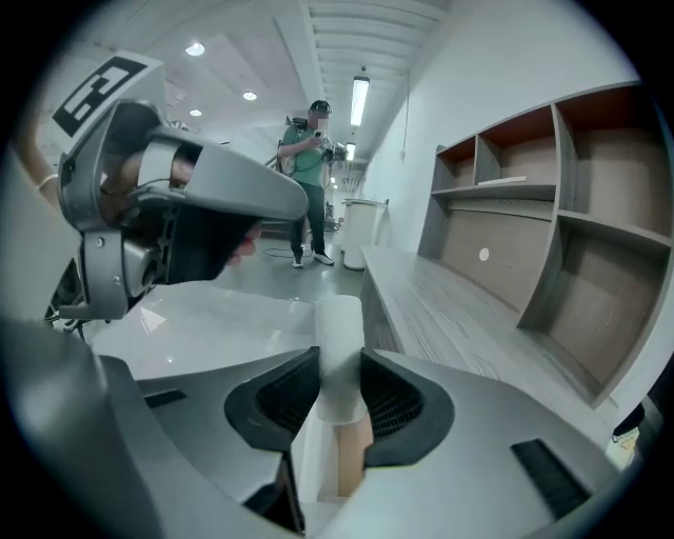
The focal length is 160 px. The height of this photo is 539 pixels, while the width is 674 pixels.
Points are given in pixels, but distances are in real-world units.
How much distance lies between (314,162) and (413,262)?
1.216 metres

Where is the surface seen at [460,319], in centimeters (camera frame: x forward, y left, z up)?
(27.0, -24.5, -9.8)

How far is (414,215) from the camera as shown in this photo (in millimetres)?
1164

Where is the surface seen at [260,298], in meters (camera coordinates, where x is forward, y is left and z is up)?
(1.017, 0.542, -0.188)

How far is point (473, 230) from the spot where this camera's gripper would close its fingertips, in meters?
0.754

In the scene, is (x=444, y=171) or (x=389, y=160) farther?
(x=389, y=160)

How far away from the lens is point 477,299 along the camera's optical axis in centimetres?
36.4

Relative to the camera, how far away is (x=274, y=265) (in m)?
1.561

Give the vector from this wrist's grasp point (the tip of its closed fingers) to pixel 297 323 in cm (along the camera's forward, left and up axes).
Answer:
(97.0, 29.2, -32.1)

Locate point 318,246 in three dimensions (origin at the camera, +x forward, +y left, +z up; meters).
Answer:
(1.760, 0.237, 0.271)

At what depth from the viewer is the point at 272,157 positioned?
3.356 m

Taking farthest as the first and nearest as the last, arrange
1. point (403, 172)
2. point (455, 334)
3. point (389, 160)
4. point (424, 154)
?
point (389, 160) > point (403, 172) > point (424, 154) > point (455, 334)

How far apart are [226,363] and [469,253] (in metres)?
1.388

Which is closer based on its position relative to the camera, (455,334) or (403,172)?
(455,334)

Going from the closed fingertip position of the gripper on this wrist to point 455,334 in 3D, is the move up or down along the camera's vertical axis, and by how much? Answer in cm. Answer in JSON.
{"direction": "down", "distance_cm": 5.5}

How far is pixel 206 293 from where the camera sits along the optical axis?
1017 millimetres

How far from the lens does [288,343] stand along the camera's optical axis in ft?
3.295

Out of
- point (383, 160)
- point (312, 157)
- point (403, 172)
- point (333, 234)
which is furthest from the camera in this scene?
point (333, 234)

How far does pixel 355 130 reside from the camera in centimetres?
276.3

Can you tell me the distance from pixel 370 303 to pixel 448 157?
2.926 ft

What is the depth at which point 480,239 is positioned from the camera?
0.503m

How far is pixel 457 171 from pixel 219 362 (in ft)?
5.556

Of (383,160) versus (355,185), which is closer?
(383,160)

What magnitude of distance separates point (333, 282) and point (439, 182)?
3.461ft

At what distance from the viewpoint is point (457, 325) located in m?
0.250

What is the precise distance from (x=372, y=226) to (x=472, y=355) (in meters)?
1.584

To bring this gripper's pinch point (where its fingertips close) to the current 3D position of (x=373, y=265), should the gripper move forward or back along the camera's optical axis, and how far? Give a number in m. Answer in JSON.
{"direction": "forward", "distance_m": 0.422}
